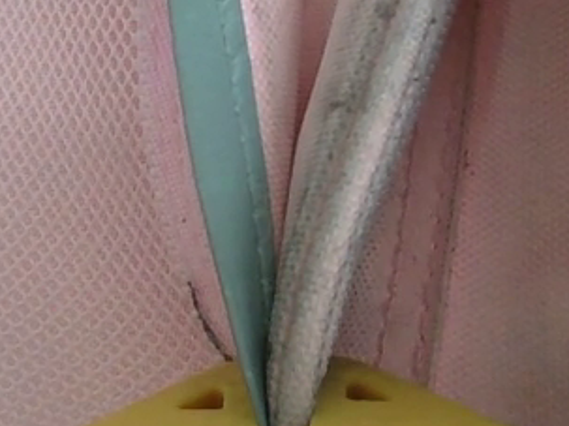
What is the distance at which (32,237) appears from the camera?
4.77 inches

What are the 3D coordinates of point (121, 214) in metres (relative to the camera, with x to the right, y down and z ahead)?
(-0.027, 0.000, 0.120)

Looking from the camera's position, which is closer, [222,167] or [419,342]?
[222,167]

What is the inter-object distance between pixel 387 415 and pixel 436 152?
5.0 centimetres

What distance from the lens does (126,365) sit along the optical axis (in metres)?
0.120

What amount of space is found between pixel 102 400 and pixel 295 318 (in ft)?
0.173

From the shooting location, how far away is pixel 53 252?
12.1 centimetres

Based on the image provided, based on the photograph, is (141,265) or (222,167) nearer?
(222,167)

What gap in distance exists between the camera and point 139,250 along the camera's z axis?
4.69 inches

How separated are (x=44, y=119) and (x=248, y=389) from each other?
6.2 centimetres

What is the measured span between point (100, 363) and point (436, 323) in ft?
0.175

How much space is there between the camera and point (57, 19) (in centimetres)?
12.1

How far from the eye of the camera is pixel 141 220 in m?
0.119

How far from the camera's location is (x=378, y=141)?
81 millimetres

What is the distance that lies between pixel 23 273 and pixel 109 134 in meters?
0.027

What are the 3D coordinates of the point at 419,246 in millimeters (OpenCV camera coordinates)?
(21, 5, 116)

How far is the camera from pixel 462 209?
0.378ft

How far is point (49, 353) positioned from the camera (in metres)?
0.120

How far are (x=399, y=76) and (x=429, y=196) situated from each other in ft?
0.123

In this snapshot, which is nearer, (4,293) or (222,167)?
(222,167)

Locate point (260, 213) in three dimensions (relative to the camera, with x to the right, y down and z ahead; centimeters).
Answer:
(-0.3, 0.0, 8.9)
